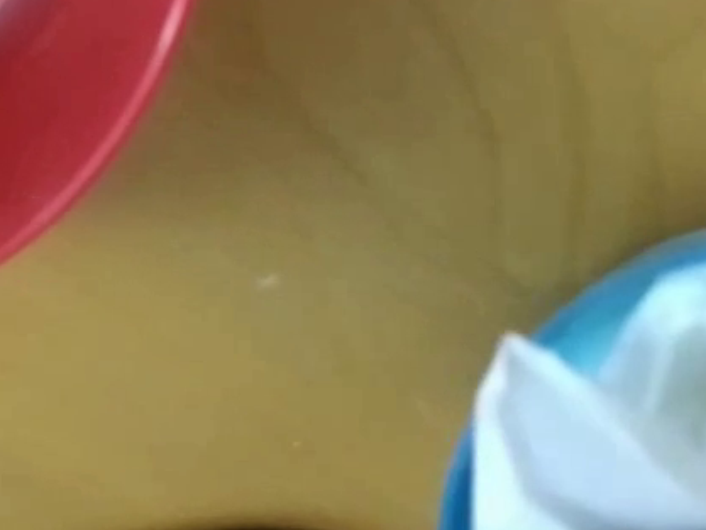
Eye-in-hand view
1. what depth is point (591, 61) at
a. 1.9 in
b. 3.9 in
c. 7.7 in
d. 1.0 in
c.
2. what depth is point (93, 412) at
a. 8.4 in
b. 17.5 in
a.
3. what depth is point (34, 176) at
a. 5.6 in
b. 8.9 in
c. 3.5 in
a.
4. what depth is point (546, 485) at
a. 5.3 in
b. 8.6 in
a.
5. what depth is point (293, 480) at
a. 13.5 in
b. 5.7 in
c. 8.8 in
c.
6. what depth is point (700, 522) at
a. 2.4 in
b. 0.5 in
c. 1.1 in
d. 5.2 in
d.
